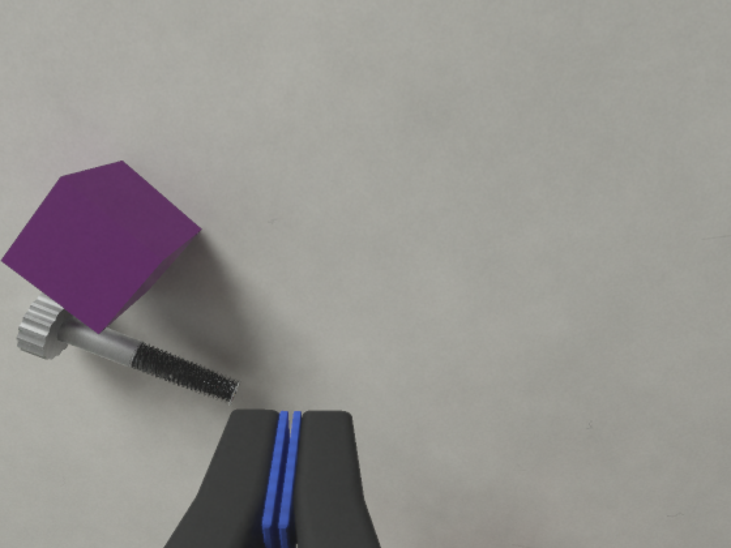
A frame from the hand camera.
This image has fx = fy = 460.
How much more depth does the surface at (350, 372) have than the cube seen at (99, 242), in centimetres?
4.1 cm.
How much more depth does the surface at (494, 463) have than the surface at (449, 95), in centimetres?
3.9 cm.
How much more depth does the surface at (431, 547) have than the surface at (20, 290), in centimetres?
3.5 cm.
